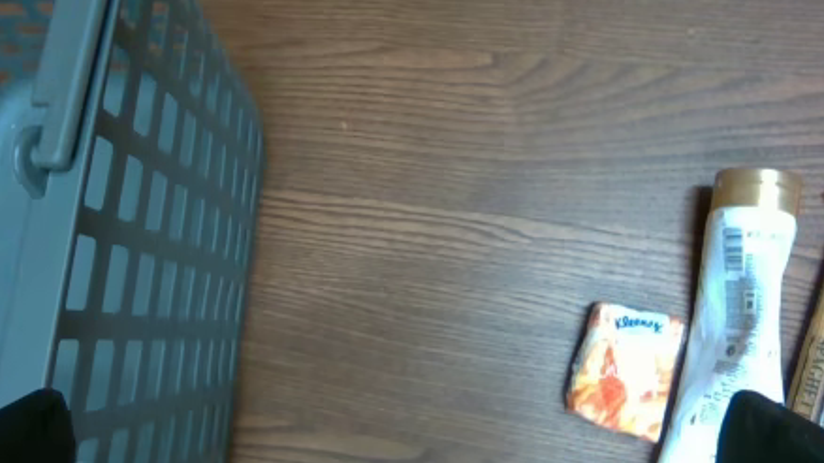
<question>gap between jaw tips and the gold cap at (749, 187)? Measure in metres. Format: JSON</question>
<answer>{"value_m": 0.349}</answer>
